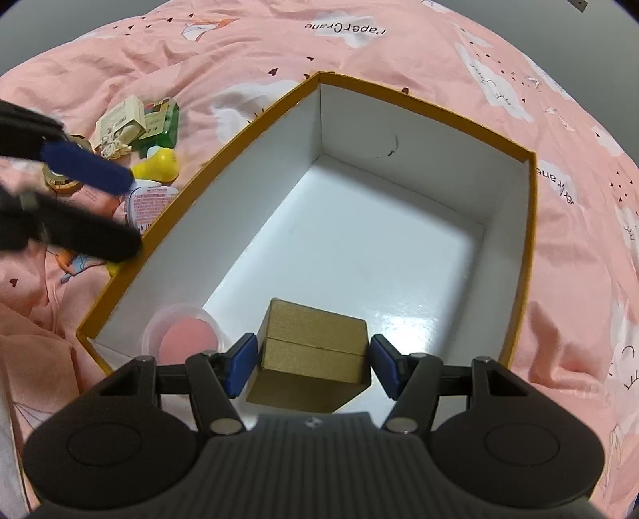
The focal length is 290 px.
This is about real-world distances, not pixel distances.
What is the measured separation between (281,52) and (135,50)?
24.1 centimetres

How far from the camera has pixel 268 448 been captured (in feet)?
0.158

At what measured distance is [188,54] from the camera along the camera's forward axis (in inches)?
13.54

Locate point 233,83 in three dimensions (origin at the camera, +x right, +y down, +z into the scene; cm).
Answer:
(-10.3, -23.2, 31.6)

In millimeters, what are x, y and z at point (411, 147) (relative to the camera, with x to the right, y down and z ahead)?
(92, -116, 261)

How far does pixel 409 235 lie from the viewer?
28.5 cm

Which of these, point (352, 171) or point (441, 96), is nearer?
point (352, 171)

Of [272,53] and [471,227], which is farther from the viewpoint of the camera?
[272,53]

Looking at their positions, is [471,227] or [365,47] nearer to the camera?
[471,227]

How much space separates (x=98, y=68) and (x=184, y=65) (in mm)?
140

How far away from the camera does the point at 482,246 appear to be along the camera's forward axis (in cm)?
27.3

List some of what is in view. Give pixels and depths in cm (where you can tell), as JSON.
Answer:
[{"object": "pink lid", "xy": [184, 335], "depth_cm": 19.5}, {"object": "round tin", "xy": [63, 180]}, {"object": "cream carton", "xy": [120, 118], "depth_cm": 27.4}, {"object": "gold cube box", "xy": [316, 351], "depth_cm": 13.0}, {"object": "green bottle", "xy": [168, 124], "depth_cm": 30.2}, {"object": "white-pink pack", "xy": [150, 204], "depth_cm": 25.0}]

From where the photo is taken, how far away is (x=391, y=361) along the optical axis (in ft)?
0.346

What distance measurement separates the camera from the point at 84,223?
0.250 ft

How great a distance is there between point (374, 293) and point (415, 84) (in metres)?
0.356

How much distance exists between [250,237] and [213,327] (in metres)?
0.104

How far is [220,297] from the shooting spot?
26.0 cm

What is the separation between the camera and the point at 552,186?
398 mm
